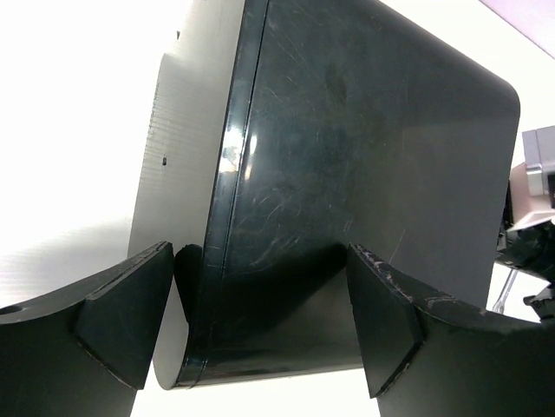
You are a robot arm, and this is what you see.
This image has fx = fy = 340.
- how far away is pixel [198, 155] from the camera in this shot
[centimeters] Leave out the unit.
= 14.1
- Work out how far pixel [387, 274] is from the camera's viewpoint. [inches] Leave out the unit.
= 4.2
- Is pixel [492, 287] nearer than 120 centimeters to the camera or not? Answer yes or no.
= yes
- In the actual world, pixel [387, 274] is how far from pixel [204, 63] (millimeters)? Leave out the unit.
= 119
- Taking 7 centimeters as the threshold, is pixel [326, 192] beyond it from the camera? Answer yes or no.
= yes
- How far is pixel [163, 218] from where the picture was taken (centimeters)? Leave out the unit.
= 17.6
